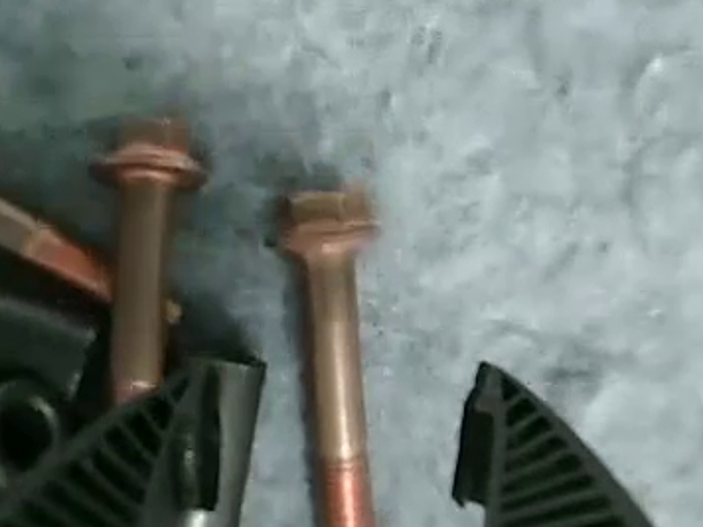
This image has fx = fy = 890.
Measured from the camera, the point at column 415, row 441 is 0.16 meters away.
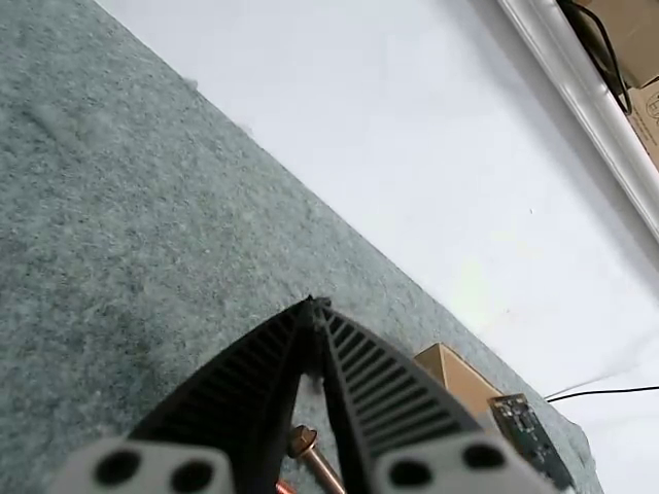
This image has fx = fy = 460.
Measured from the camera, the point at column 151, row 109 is 0.35 meters away.
